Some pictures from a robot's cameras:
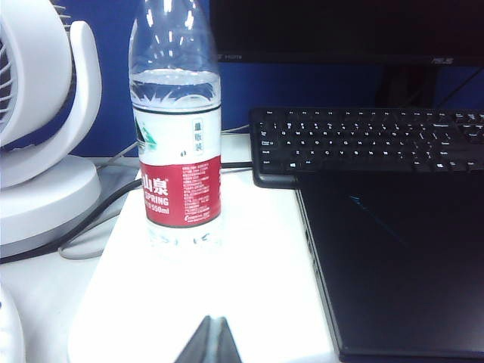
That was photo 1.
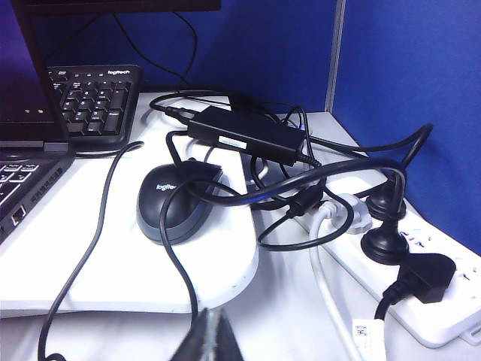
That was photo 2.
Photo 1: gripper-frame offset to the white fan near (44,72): left by 19.2 cm; up by 1.1 cm; forward by 27.9 cm
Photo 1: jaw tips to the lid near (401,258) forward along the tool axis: 13.4 cm
